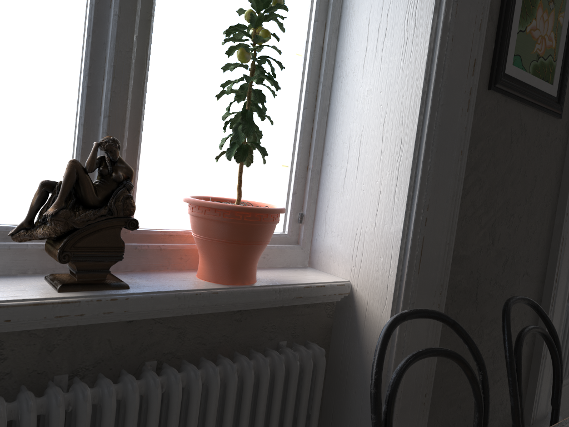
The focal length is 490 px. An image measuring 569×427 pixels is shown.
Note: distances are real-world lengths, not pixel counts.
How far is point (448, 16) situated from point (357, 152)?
17.6 inches

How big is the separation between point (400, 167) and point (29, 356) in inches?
39.1

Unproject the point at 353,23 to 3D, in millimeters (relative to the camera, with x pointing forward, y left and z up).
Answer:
(1537, -148, 595)

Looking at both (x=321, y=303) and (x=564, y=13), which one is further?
(x=564, y=13)

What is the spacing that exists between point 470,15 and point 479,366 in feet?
3.11

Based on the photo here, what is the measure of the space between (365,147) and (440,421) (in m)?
0.93

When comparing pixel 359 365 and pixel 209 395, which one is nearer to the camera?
pixel 209 395

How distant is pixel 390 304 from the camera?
1.37m

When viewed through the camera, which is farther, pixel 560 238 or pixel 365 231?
pixel 560 238

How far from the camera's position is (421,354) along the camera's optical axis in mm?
1131

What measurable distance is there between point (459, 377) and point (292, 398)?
0.65 meters

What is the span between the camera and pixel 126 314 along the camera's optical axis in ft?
3.51

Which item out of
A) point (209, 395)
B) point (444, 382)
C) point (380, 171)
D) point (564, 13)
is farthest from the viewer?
point (564, 13)

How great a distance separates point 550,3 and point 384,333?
134cm

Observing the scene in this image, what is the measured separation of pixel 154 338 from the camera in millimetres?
1156

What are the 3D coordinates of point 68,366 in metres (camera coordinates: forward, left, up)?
(1.04, 0.50, -0.32)

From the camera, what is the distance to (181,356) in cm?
121

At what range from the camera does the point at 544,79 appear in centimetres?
174

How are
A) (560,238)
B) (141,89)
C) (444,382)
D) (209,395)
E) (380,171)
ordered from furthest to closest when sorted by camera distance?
(560,238) > (444,382) > (380,171) > (141,89) > (209,395)

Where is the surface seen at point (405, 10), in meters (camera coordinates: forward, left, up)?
(1.38, -0.28, 0.57)

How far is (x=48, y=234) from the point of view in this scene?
996mm

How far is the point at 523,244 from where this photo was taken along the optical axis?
1.83 metres

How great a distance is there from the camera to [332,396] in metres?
1.53
